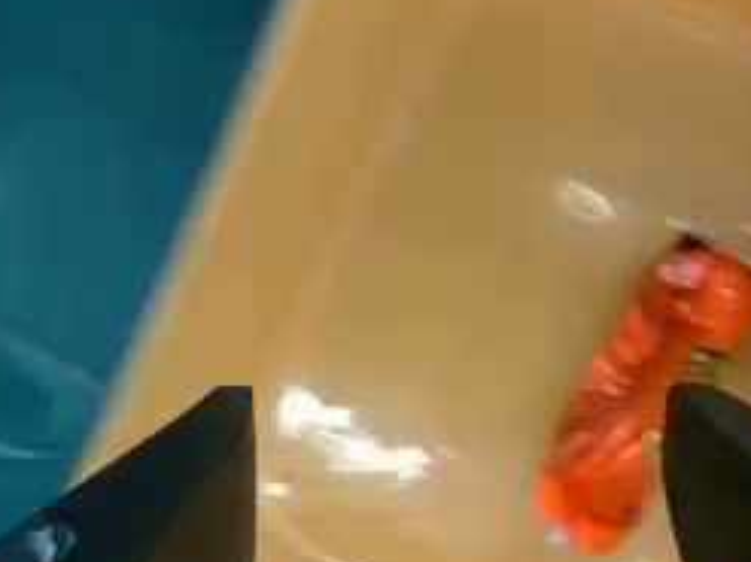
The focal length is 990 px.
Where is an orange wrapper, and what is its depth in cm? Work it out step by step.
Position in the image: (712, 296)
Edges: (552, 524), (739, 262)
Span in pixels = sqrt((739 - 552)**2 + (524 - 262)**2) = 322 px
Physical span ~ 7.7 cm
Distance = focal length * physical span / span in pixels = 990 * 7.7 / 322 = 23.7 cm
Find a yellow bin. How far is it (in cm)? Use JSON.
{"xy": [658, 19], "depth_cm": 24.3}
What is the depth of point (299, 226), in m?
0.225
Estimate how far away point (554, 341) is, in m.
0.251
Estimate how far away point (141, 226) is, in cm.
25.9
